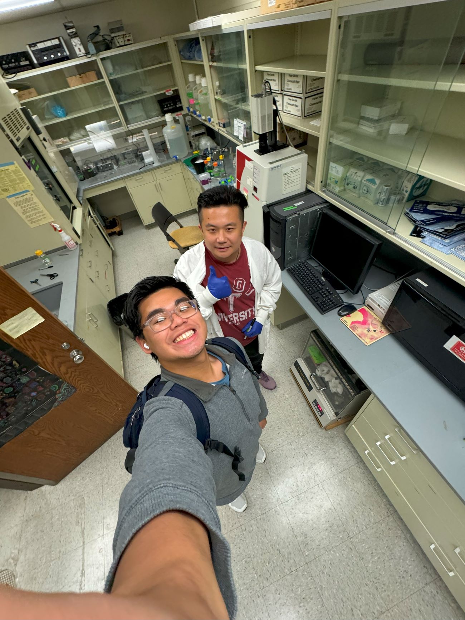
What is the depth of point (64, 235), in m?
2.31
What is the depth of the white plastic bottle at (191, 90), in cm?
347.7
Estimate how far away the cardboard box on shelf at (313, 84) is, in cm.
168.4
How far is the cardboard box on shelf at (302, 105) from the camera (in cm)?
178.2
